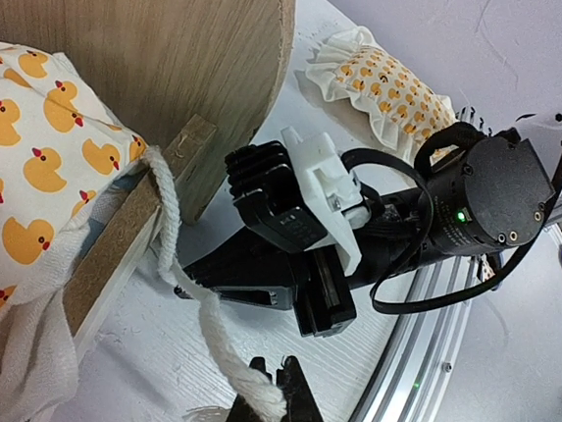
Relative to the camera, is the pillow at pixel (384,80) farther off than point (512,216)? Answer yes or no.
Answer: yes
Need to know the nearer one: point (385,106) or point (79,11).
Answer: point (79,11)
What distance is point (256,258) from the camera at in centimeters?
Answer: about 19.1cm
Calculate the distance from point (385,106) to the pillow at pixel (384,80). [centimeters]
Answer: about 3.4cm
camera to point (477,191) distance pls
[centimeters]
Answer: about 13.6cm
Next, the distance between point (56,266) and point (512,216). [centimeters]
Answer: about 19.0cm
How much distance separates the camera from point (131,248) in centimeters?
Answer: about 12.1cm
